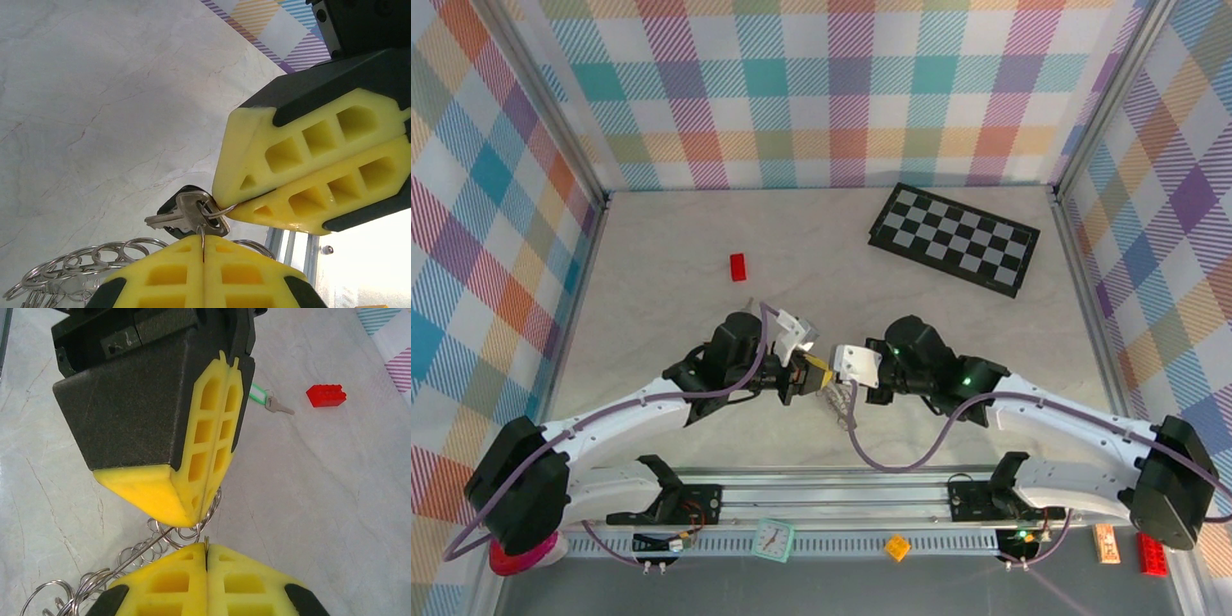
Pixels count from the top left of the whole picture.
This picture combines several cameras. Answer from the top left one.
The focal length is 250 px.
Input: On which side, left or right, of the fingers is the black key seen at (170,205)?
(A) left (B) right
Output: (A)
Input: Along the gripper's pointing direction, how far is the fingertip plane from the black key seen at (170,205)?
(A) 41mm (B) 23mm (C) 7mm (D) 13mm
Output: (B)
